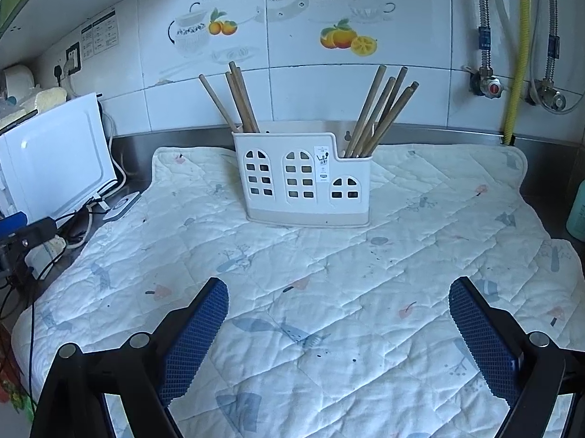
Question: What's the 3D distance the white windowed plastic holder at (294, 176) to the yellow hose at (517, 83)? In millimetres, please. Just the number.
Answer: 428

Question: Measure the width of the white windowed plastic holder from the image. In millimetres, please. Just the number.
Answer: 190

